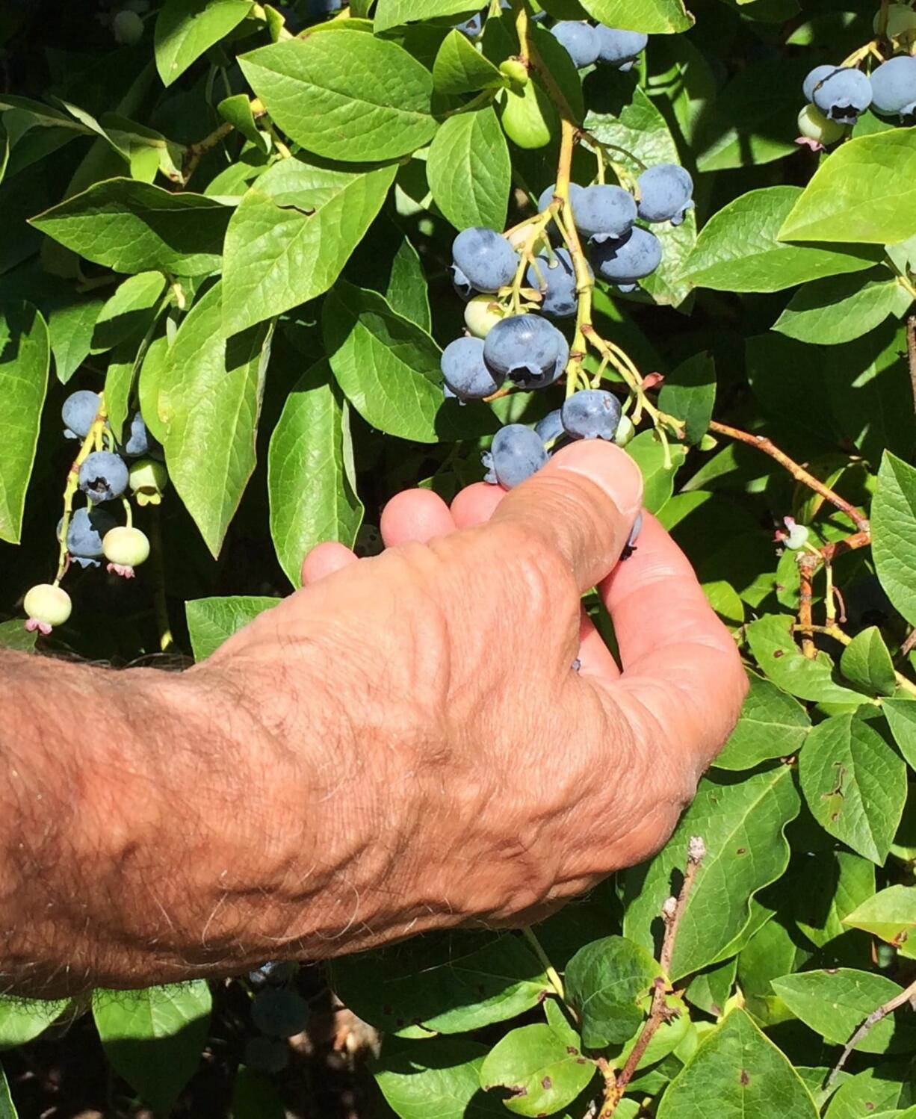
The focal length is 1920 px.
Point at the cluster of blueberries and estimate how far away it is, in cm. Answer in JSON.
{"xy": [96, 519], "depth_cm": 52.2}
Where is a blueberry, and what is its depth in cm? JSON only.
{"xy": [527, 350], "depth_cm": 40.8}
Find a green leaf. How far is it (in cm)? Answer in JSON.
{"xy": [212, 414], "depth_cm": 47.3}
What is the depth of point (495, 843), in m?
0.421
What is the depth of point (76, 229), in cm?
45.9
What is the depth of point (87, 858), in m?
0.366
